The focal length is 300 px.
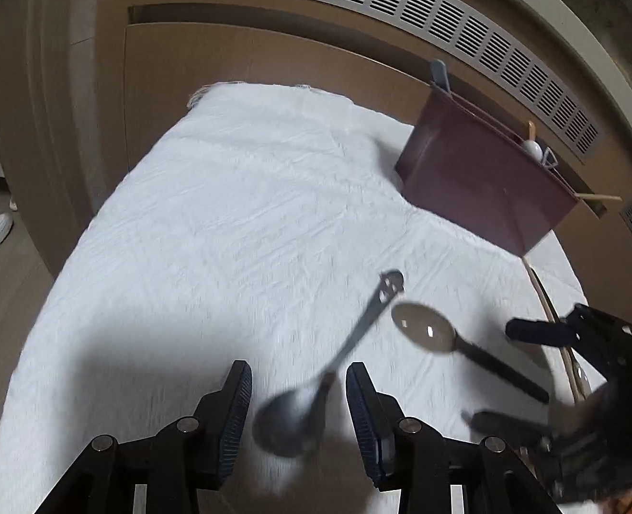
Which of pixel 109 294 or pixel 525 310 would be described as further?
pixel 525 310

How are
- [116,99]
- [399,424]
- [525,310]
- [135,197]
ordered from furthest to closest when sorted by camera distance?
[116,99] → [525,310] → [135,197] → [399,424]

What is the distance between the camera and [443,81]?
21.4 cm

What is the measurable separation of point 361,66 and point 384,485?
1.285ft

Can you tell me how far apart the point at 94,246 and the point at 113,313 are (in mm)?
48

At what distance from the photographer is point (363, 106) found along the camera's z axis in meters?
0.349

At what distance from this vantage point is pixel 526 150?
196mm

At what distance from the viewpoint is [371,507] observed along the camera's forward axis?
0.305 feet

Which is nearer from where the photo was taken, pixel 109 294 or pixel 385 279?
pixel 109 294

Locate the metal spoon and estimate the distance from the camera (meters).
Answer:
(296, 417), 0.113 meters

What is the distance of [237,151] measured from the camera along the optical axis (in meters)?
0.224

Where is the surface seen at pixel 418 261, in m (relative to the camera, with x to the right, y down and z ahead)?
(0.075, 0.002, 0.206)

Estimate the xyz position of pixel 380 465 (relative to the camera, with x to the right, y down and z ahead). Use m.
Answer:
(0.019, 0.057, 0.065)

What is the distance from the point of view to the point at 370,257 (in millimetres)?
191

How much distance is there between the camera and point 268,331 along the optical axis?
13.6cm

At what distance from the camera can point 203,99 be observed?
282 mm

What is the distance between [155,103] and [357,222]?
35.6cm

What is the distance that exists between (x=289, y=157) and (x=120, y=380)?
0.206 metres
